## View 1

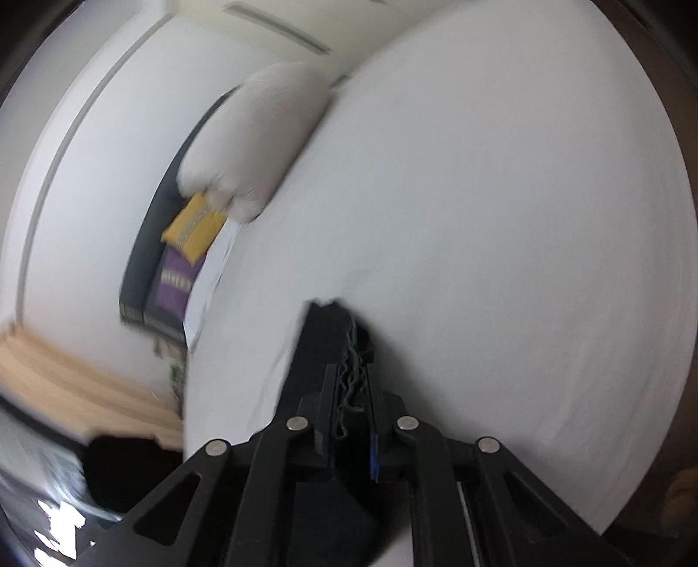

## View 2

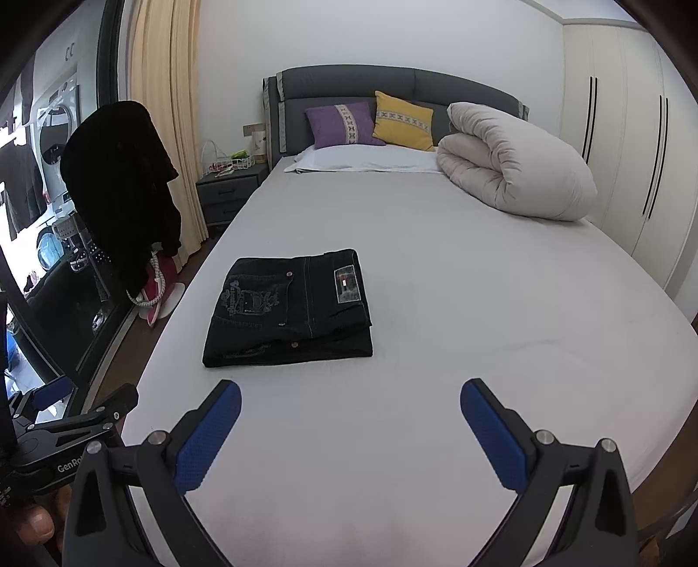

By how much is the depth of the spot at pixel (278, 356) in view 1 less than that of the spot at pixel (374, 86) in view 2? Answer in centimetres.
103
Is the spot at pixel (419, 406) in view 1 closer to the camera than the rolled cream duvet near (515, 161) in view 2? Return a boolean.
True
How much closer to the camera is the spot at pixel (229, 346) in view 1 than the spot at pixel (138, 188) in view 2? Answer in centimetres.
27
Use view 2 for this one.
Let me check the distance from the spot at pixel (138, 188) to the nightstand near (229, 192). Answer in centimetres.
77
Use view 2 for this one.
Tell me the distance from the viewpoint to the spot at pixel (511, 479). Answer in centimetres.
6
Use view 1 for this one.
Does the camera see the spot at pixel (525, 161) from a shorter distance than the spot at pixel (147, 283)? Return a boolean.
True
